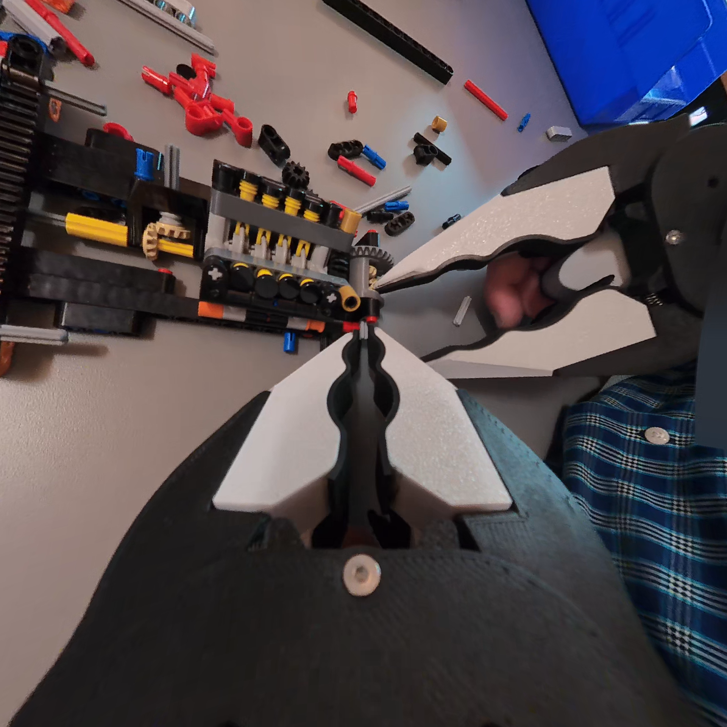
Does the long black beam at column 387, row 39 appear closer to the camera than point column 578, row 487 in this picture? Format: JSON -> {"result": false}
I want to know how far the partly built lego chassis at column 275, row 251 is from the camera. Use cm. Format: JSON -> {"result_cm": 12.0}
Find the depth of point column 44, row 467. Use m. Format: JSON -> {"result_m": 0.094}
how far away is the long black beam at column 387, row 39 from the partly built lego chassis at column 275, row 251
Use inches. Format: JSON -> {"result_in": 7.9}
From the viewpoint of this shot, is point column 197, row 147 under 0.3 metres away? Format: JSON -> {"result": true}
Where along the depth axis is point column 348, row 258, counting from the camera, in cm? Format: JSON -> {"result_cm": 13.8}
